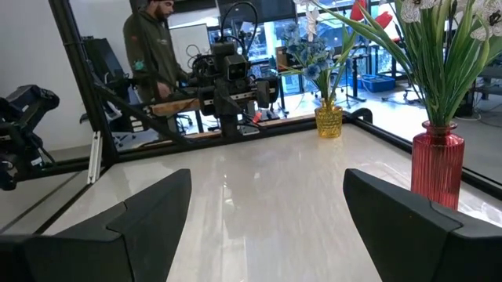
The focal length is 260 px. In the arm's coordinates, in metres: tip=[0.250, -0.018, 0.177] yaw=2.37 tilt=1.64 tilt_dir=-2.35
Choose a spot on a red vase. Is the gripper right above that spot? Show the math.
Red vase: pixel (438, 145)
Going straight down, the gripper lands: below the picture
Error right in the picture ≈ 0.202 m
Error up in the picture ≈ 0.184 m
Picture right, in the arm's axes = (cos(yaw), sin(yaw)) = (cos(2.37), sin(2.37)) = (-0.717, 0.697)
Picture up, in the arm's axes = (-sin(yaw), cos(yaw)) = (-0.697, -0.717)
Move = error right · picture right + error up · picture up = 0.202 · (-0.717, 0.697) + 0.184 · (-0.697, -0.717) = (-0.273, 0.009) m
Goal = tip + move = (0.250, -0.018) + (-0.273, 0.009) = (-0.023, -0.009) m
Length of the move = √((-0.273)² + 0.009²) = 0.273 m
Lined up (within 0.02 m)? 0.273 ≥ 0.02, so no
